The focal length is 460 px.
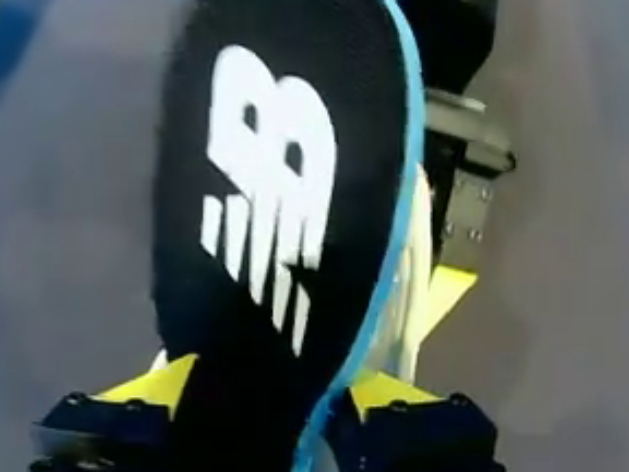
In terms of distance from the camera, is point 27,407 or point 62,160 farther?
point 62,160

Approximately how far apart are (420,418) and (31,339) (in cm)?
24.5

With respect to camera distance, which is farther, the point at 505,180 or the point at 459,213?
the point at 505,180

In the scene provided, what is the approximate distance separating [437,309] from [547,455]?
122 mm

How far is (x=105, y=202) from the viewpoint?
25.6cm

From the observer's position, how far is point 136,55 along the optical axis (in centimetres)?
28.0

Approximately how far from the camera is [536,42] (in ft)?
0.895

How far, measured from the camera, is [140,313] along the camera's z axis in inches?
9.45

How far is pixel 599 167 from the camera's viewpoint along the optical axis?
25.1 centimetres

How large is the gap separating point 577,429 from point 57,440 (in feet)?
0.841

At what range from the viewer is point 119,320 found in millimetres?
240

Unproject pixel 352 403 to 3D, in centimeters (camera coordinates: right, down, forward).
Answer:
(0.9, 3.7, 9.6)

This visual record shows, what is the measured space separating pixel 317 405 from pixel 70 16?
0.343 metres

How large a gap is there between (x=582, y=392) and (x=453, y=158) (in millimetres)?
156

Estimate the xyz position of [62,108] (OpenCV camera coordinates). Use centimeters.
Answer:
(-17.3, -8.6, 27.3)

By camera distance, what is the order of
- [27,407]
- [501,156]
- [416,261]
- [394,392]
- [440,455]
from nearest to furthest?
[440,455], [394,392], [416,261], [501,156], [27,407]

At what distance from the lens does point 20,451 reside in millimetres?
220

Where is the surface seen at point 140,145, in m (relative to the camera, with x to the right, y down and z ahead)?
(-0.106, -0.055, 0.264)

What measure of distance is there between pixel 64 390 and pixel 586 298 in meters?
0.306

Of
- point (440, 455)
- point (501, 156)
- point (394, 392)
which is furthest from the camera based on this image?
point (501, 156)

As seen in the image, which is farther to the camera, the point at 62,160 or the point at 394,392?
the point at 62,160

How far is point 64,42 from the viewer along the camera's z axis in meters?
0.288

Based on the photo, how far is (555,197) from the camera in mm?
248
